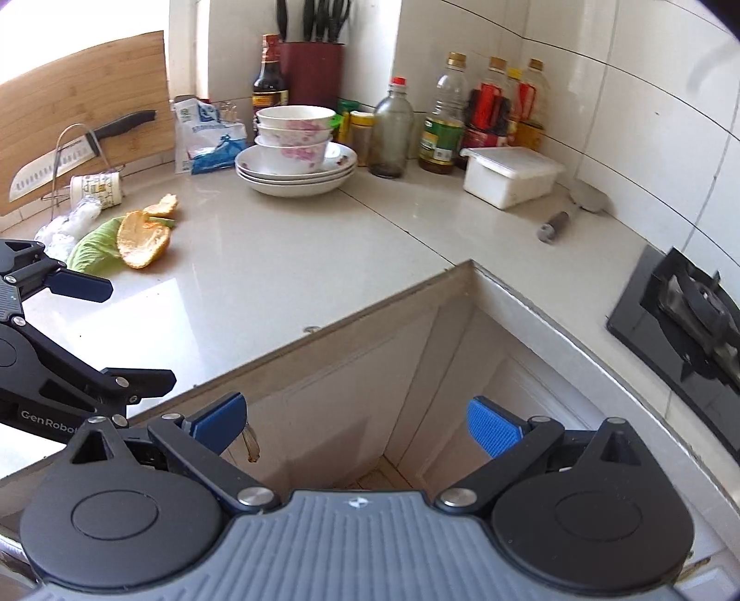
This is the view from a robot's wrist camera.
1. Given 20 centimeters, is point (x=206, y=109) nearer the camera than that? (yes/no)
no
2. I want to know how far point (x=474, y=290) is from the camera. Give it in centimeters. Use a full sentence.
Measured from the camera, point (x=474, y=290) is 40.5 centimeters away.
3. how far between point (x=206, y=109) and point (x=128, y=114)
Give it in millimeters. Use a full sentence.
Between point (x=206, y=109) and point (x=128, y=114), the distance is 148 millimeters.
